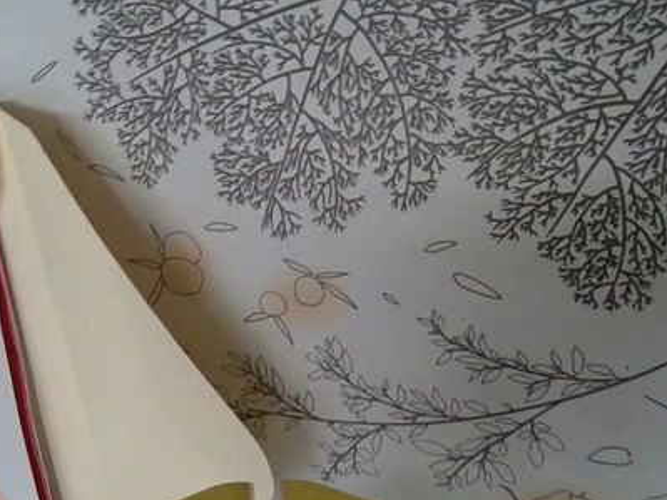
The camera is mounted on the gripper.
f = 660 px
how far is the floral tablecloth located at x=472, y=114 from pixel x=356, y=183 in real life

0.024 m

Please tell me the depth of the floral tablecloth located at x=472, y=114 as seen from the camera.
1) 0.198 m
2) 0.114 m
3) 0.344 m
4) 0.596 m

2)

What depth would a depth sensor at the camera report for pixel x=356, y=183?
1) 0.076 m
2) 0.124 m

2)

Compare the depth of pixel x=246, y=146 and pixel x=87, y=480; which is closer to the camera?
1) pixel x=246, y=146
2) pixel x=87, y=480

1)

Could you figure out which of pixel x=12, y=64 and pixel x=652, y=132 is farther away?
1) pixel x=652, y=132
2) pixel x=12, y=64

2)

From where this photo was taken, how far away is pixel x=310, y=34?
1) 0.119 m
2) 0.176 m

1)

